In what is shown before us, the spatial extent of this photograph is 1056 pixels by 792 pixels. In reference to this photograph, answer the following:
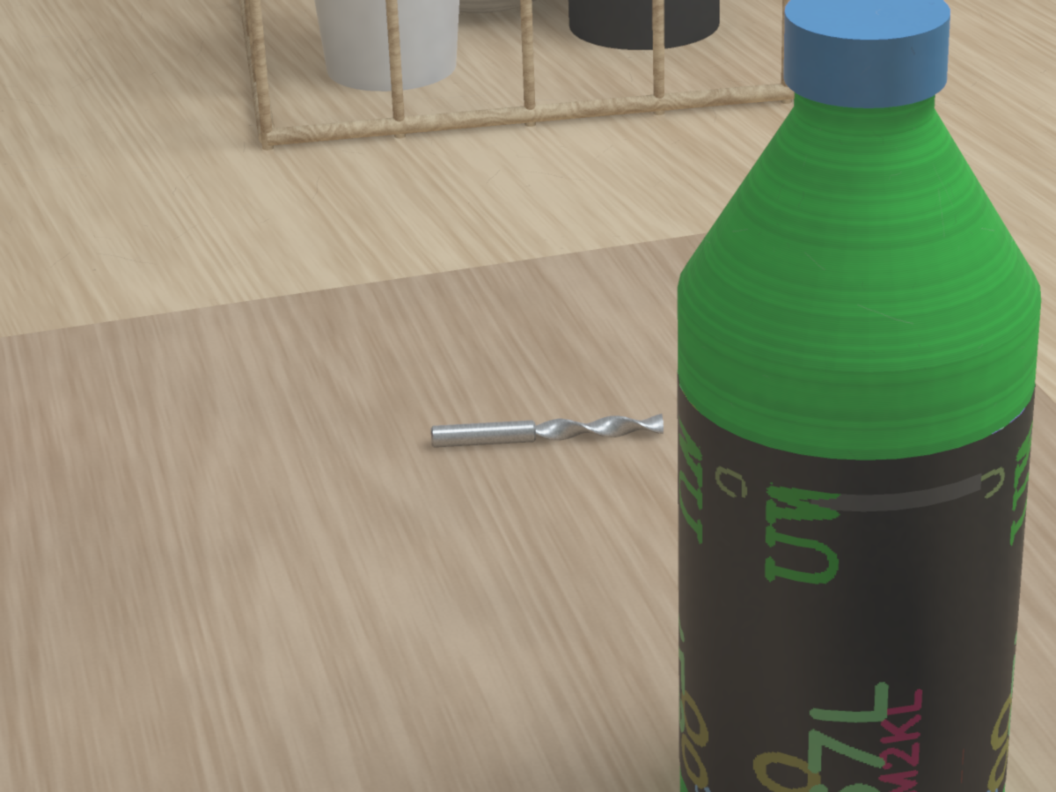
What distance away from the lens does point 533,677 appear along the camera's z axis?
585 mm

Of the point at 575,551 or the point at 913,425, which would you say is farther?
the point at 575,551

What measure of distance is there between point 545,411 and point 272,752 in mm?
170

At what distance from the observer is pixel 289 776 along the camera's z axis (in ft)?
1.82

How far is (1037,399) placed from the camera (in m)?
0.70

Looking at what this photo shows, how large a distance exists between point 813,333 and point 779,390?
0.01m

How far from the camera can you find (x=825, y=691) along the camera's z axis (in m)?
0.48

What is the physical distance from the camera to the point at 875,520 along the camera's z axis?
459mm

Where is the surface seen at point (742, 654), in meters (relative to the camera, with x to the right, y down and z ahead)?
(0.042, 0.051, 0.484)

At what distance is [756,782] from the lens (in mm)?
497

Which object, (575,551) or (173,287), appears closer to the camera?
(575,551)

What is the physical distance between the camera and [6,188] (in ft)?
2.80

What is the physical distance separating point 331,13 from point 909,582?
19.76 inches

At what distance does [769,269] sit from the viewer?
1.480ft

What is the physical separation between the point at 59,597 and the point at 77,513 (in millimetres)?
41

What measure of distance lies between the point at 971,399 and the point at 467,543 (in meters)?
0.21

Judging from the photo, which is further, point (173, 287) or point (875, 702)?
point (173, 287)

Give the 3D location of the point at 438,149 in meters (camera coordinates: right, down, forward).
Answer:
(-0.032, -0.088, 0.871)

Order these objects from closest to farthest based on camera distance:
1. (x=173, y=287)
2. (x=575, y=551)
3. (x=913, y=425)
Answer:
(x=913, y=425) → (x=575, y=551) → (x=173, y=287)

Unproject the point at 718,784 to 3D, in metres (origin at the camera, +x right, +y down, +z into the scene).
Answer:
(0.039, 0.080, 0.506)

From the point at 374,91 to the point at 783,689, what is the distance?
48.4 centimetres

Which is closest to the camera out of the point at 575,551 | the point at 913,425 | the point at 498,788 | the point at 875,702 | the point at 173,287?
the point at 913,425

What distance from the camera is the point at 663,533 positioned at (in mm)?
640
